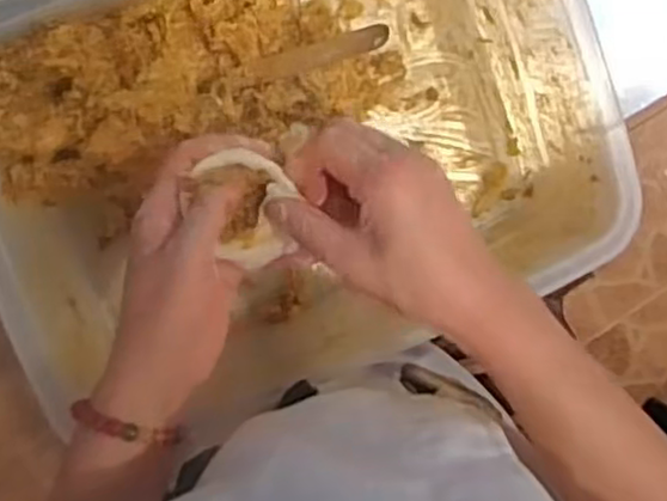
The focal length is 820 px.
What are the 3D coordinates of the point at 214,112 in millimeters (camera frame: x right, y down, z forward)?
(-80, -93, 546)

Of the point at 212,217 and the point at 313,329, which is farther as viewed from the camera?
the point at 313,329

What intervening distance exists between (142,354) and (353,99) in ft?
0.852

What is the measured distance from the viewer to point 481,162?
0.655m

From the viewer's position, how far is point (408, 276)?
1.360 ft

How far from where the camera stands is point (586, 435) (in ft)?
1.391

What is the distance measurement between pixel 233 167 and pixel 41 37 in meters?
0.154

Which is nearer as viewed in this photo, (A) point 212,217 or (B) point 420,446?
(B) point 420,446

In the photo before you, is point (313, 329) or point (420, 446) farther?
point (313, 329)

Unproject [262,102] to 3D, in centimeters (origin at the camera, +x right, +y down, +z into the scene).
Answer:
(-4.9, -10.2, 55.5)

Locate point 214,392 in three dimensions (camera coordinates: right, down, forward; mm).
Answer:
(-85, 100, 606)

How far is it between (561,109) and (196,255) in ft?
0.958

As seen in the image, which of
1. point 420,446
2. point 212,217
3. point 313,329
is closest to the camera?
point 420,446

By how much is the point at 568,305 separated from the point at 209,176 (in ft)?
3.947

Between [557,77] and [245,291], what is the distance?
285 mm

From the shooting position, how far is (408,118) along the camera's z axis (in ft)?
2.100

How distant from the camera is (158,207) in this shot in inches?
17.38

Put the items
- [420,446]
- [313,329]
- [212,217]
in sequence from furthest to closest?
[313,329], [212,217], [420,446]

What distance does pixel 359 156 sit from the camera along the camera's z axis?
414 mm

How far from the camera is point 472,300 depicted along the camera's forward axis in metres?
0.422

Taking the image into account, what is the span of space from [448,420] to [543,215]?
258mm

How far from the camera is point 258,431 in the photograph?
0.422 meters

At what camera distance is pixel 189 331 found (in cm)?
43.7
